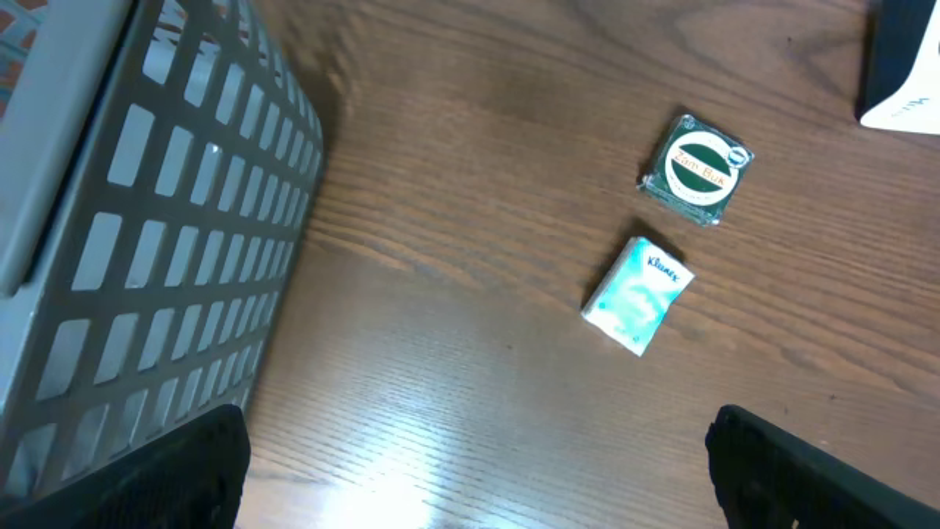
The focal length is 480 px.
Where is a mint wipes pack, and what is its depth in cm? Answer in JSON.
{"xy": [648, 279], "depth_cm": 34.8}
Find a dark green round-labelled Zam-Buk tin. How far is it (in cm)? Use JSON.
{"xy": [702, 160], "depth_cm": 35.8}
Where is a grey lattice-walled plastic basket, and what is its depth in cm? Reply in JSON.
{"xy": [162, 200], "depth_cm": 18.1}
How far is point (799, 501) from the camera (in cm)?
6.6
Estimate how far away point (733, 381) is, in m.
0.375
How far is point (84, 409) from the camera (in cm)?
16.8
